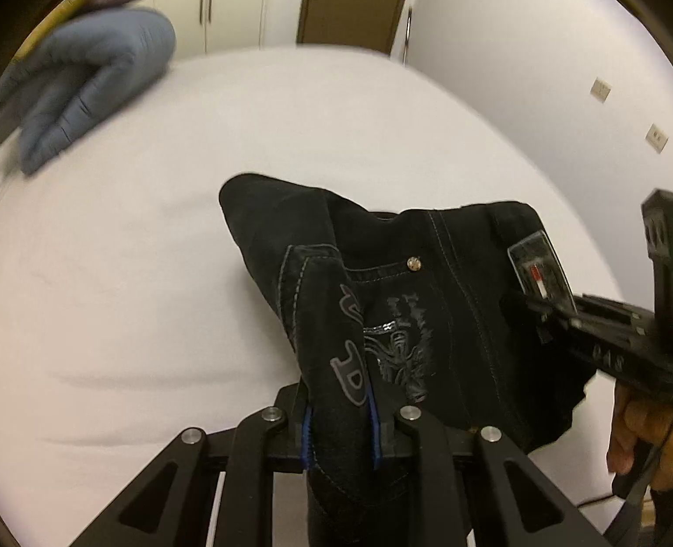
[request] Find the depth of the white bed at x=120, y=295. Tell me briefly.
[reply] Roughly 20.3 cm.
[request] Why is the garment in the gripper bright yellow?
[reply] It isn't yellow; the garment is black.
[request] Depth to the surface at x=480, y=435, please. Tell me briefly.
[reply] 6.1 cm from the camera.
[request] what's the real distance the surface at x=288, y=435 to the white bed at x=120, y=295
Tell me briefly.
[reply] About 23.9 cm, straight-line.
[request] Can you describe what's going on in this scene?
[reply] A black gripper is holding a dark garment with light stitching and printed designs above a broad white surface that looks like a bed. Another black gripper, with a hand near it, reaches in from the right. Folded blue-grey bedding sits in the upper left, with pale cabinet doors and a brown door at the back.
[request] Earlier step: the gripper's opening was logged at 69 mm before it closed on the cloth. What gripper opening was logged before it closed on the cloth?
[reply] 69 mm
